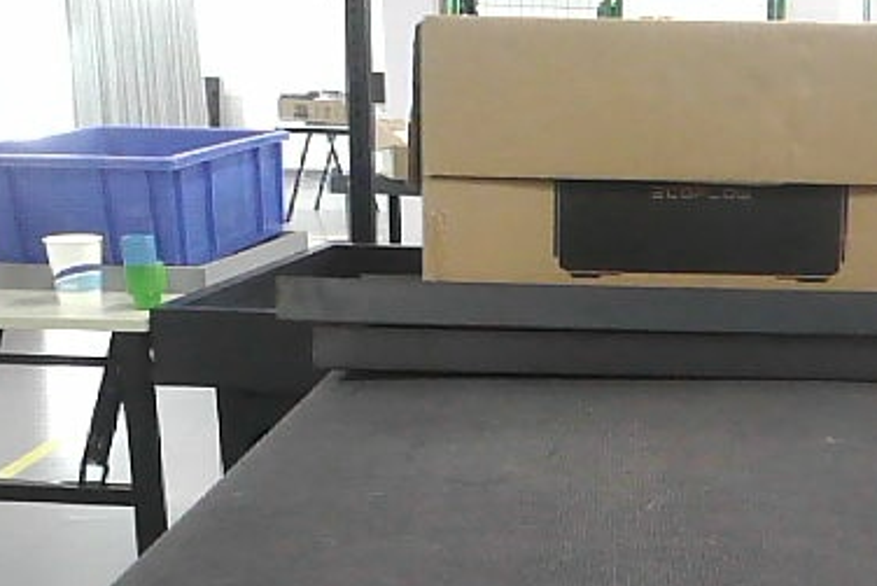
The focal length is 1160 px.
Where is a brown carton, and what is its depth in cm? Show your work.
Pixel: (607, 148)
Edges: (699, 286), (703, 24)
Size in pixels = sqrt((703 - 699)^2 + (286 - 24)^2) = 262 px
Physical size: about 20.8 cm
Depth = focal length * physical size / size in pixels = 1160 * 20.8 / 262 = 92.1 cm
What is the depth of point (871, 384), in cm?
96.5
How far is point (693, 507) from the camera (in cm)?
67.7
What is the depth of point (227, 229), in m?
1.576
